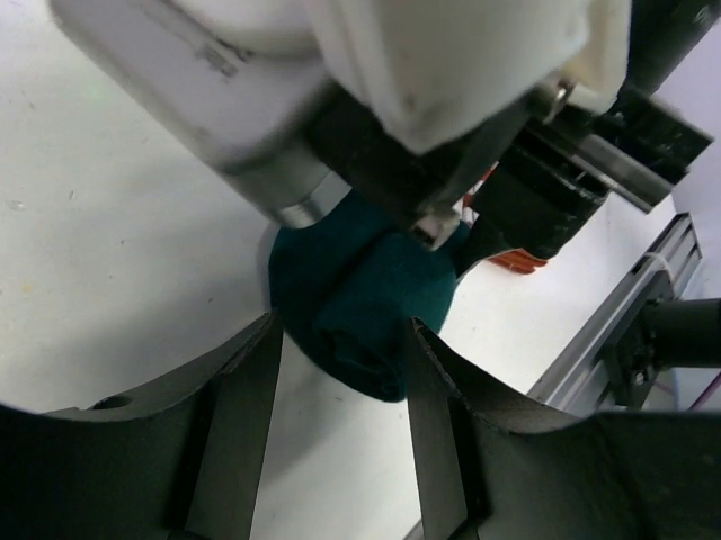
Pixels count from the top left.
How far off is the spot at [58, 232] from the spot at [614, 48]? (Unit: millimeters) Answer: 147 mm
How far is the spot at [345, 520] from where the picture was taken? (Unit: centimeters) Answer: 18.4 cm
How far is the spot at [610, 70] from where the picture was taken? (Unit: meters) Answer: 0.066 m
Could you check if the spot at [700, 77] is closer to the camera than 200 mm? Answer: no
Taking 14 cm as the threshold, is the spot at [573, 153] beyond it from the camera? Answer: no
